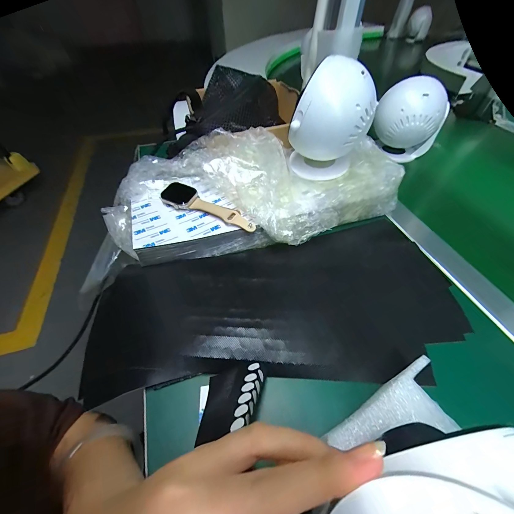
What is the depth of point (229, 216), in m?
0.291
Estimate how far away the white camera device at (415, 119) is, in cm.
43.5
